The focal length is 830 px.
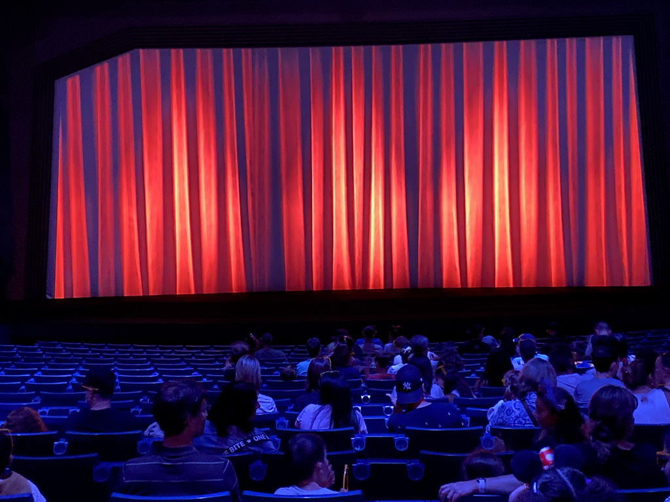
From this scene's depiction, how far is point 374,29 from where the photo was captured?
14.0 metres

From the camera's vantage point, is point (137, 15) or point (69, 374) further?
point (137, 15)

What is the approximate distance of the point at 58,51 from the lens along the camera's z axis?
1438 centimetres

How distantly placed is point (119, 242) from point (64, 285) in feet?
4.41

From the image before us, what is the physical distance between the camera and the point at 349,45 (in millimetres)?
14422

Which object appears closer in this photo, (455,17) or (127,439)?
(127,439)

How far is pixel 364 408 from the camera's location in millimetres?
5152

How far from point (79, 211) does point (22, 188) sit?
1.45 metres

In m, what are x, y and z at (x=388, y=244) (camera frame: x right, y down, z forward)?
(1.03, -0.13, 15.82)

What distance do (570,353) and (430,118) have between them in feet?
34.7

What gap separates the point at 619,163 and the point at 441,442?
12073mm

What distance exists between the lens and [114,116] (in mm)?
15375

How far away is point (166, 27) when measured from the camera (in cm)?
1411

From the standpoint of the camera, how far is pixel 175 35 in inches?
557

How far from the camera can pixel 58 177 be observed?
15.3 m

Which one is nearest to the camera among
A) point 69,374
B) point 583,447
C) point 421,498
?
point 583,447

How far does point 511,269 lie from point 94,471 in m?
12.6

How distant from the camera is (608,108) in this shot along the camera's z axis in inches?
576

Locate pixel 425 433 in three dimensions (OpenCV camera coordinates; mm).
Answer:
(409, 826, 3736)

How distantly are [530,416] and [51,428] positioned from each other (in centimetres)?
263

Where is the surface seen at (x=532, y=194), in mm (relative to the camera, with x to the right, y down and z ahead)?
(3622, -1039, 15188)

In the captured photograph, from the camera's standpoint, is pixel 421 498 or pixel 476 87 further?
pixel 476 87

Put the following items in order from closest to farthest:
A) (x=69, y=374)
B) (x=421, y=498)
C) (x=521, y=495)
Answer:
(x=521, y=495), (x=421, y=498), (x=69, y=374)
